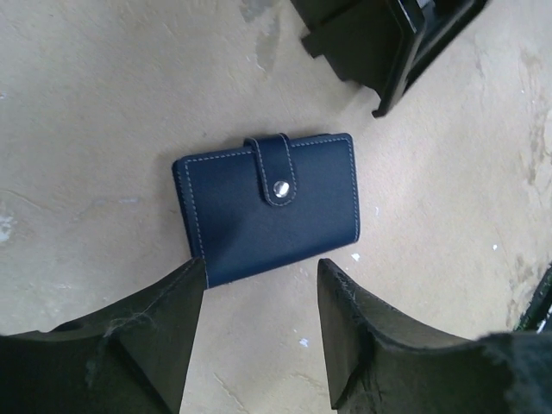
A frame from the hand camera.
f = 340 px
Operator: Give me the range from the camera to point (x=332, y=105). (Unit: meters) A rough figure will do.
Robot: 0.22 m
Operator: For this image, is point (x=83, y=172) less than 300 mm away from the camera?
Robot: Yep
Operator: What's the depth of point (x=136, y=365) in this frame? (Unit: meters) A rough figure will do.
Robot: 0.08 m
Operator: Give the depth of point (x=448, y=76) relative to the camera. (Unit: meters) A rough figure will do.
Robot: 0.26 m
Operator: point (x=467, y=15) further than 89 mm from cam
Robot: Yep
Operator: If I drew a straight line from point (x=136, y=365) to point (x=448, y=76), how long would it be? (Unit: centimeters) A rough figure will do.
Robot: 28 cm
